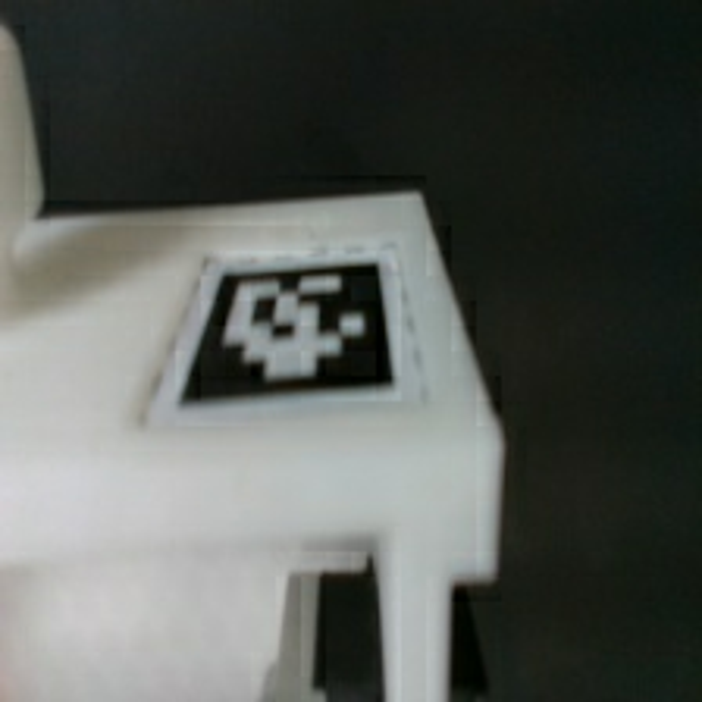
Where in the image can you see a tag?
[299,330]

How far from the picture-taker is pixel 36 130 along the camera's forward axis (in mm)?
131

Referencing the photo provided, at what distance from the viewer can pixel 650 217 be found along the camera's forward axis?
0.130 m

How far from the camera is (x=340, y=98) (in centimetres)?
12.6

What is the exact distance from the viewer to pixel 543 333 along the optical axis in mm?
139

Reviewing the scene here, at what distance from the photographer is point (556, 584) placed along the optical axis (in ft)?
0.522

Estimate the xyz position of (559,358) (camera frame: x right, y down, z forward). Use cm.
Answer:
(5.8, 0.2, 14.1)

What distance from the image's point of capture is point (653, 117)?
12.4cm

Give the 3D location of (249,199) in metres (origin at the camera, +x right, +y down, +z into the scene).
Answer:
(-0.029, -0.022, 0.133)

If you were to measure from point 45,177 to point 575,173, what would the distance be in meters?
0.140

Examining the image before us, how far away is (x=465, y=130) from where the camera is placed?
127 mm

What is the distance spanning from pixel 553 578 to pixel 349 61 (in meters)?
0.110

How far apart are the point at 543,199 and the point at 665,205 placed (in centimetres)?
3.2

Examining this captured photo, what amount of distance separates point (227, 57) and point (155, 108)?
0.021 metres

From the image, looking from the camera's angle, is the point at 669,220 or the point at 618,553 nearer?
the point at 669,220

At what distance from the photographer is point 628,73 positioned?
0.122 metres

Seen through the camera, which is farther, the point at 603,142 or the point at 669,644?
the point at 669,644
